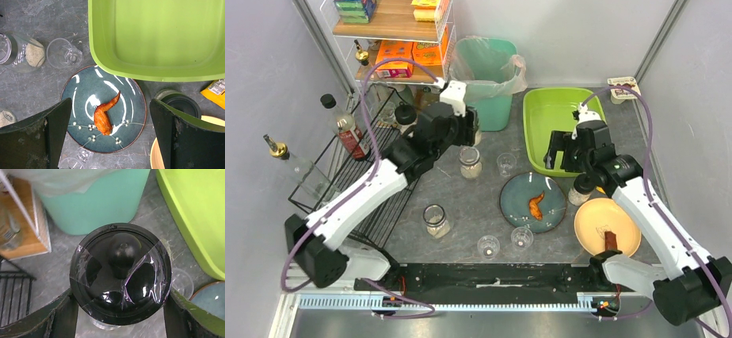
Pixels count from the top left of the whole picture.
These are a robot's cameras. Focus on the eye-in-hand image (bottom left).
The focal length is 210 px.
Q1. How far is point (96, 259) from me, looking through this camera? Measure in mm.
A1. approx. 125 mm

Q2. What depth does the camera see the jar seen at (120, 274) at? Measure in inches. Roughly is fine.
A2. approx. 5 in

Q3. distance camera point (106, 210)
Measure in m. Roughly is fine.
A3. approx. 0.38 m

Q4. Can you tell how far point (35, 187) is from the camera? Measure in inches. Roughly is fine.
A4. approx. 12 in

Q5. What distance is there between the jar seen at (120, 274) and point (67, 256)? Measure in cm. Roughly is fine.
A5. approx. 35 cm

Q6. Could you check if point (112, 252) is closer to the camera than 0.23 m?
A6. yes

